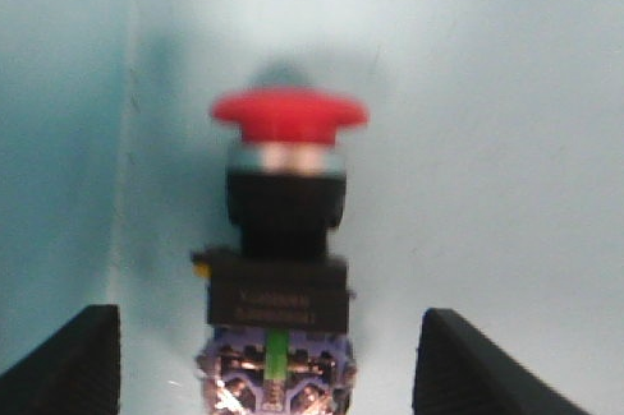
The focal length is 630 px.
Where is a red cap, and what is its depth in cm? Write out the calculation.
Location: (271, 114)
Opposite edges: (212, 113), (367, 118)
Size in the image = sqrt((367 - 212)**2 + (118 - 113)**2) = 155 px
True size ~ 3.8 cm
Distance from the camera = focal length * true size / size in the image = 630 * 3.8 / 155 = 15.4 cm
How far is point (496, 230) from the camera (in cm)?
18.2
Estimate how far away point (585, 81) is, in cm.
17.9
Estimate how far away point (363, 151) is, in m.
0.183
